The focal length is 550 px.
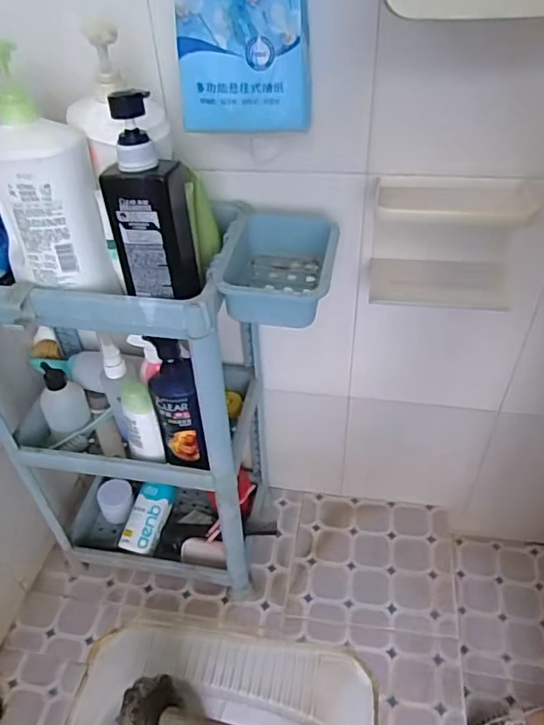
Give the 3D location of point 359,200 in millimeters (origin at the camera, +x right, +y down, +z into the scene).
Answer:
(116, -211, 741)

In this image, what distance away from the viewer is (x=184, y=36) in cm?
57.3

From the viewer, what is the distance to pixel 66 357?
97.3 centimetres

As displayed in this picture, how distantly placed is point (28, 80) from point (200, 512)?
0.812 meters

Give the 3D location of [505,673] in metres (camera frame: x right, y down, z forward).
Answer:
(0.427, 0.571, 0.994)

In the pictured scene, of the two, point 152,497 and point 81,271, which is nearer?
point 81,271

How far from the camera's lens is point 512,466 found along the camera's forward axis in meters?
1.021

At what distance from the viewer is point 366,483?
1138mm

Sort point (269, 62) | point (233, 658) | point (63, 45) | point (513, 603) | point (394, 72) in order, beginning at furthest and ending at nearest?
point (513, 603), point (233, 658), point (63, 45), point (394, 72), point (269, 62)

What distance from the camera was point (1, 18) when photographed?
0.702m

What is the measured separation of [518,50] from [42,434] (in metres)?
0.843

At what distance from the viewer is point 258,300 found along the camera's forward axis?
23.52 inches

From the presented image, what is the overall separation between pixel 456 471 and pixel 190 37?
85.4cm

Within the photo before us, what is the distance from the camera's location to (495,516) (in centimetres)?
113.4

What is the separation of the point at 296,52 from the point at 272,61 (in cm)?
2.5

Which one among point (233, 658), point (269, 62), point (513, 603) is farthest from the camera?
point (513, 603)

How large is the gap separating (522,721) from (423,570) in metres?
0.271

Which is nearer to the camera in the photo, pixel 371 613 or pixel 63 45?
pixel 63 45

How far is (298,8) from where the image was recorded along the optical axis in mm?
542

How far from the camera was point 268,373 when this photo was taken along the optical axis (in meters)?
0.977

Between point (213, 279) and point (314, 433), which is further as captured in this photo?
point (314, 433)

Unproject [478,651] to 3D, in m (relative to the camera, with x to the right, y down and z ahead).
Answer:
(0.387, 0.544, 1.018)

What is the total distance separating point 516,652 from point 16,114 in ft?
3.795
